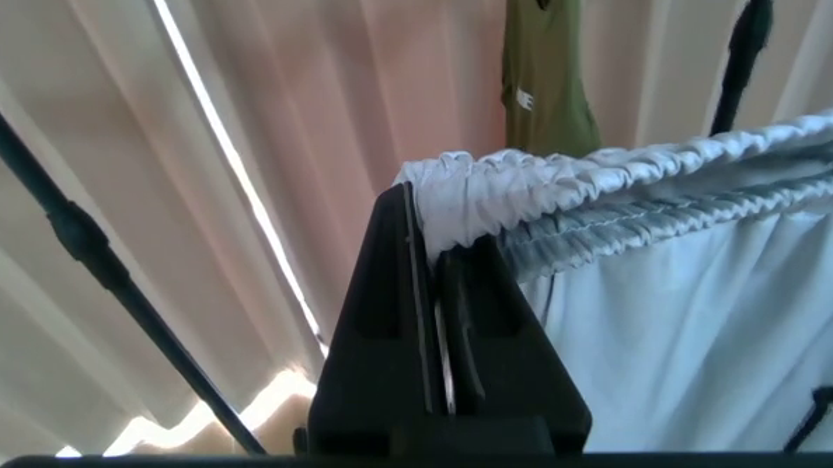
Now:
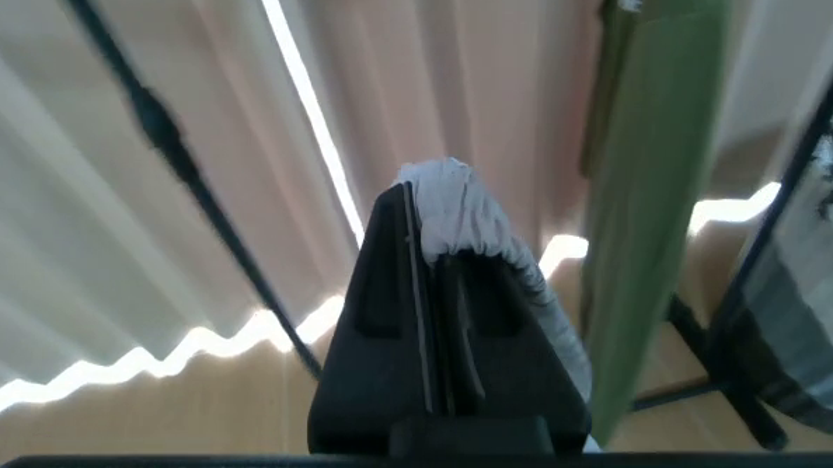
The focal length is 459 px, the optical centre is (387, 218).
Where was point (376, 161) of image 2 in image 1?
[318, 237]
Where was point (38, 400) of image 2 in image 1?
out of view
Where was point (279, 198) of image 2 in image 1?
[221, 279]
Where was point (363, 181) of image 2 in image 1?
[306, 257]
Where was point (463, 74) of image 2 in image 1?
[396, 152]
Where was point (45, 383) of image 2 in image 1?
out of view
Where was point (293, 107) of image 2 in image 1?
[231, 191]
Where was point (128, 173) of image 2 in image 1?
[57, 265]
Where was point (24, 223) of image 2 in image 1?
out of view
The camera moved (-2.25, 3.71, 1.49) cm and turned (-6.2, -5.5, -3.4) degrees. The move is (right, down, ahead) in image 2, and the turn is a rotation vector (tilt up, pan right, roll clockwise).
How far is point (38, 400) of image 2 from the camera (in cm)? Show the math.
Match in image 1: out of view, so can't triangulate
Depth ≈ 113.9 cm
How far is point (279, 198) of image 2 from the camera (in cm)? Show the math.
Match in image 1: (221, 279)
Lens distortion: small
With the camera's turn undone = (221, 279) rotated by (6.2, 5.5, 3.4) degrees = (269, 220)
Shift in y = 220 − 198 = 22 px
Pixels from centre = 220 − 218 = 2 px
Depth = (focal length × move down − pixels from centre × move ahead) ÷ shift = (459 × 3.71 − 2 × 1.49) ÷ 22 = (1702.89 − 2.98) ÷ 22 = 1699.91 ÷ 22 = 77.3 cm
